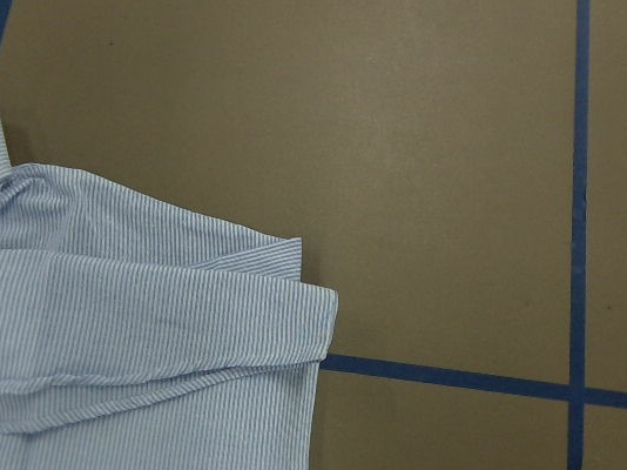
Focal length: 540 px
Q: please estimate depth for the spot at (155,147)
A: approximately 13.5 inches
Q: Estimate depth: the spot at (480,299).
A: approximately 13.6 inches
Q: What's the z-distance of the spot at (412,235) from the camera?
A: approximately 13.8 inches
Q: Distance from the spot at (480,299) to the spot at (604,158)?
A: approximately 5.4 inches
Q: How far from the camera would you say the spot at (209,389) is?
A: approximately 12.2 inches
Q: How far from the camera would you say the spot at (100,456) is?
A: approximately 11.3 inches
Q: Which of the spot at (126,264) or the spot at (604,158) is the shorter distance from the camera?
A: the spot at (126,264)
